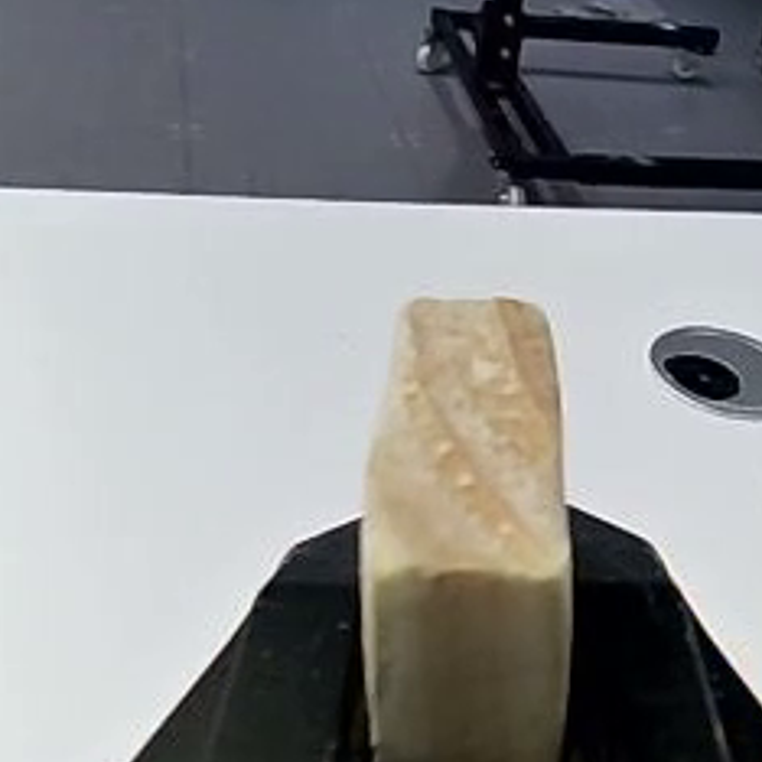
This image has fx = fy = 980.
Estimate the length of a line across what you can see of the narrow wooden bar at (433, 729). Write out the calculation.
Real size ≈ 1.3 cm
Edges: (355, 728), (560, 732)
Size in the image = √((560 - 355)² + (732 - 728)²) = 205 px
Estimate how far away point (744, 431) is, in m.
0.350
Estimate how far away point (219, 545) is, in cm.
27.5
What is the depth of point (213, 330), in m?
0.351
